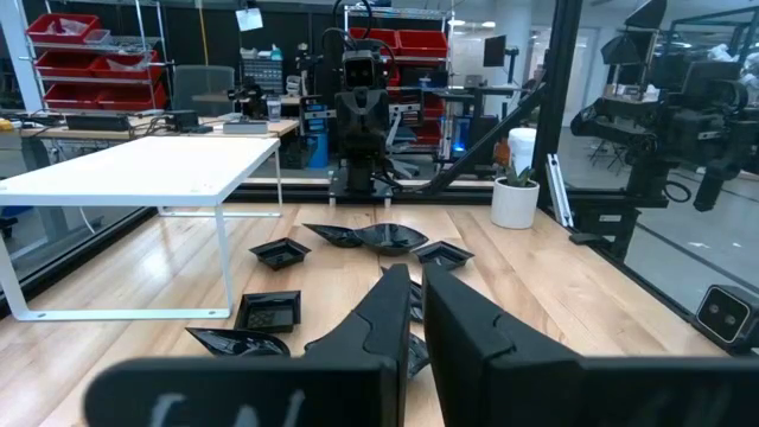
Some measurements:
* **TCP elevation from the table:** 188 millimeters
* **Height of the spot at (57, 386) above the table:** 0 millimeters
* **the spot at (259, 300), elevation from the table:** 18 millimeters
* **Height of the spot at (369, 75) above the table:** 242 millimeters
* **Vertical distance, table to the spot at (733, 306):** 46 millimeters
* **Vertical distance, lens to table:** 244 millimeters
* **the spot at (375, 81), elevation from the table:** 234 millimeters
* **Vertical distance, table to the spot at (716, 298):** 45 millimeters
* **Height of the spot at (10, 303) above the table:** 19 millimeters
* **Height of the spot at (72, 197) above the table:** 135 millimeters
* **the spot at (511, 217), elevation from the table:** 18 millimeters
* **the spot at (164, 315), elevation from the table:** 0 millimeters
